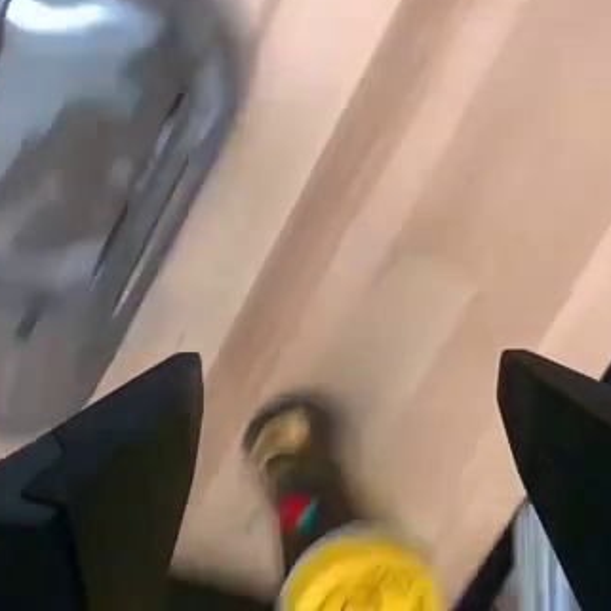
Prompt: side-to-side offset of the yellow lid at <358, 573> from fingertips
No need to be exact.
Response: 1 centimeter right

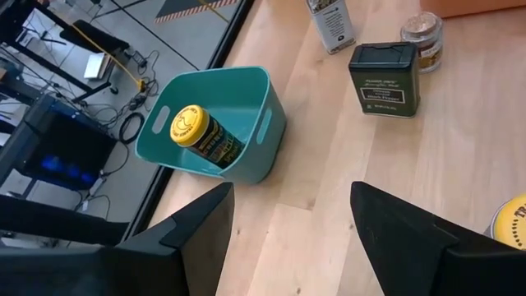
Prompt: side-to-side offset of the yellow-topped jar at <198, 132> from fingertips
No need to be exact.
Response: 8 centimeters left

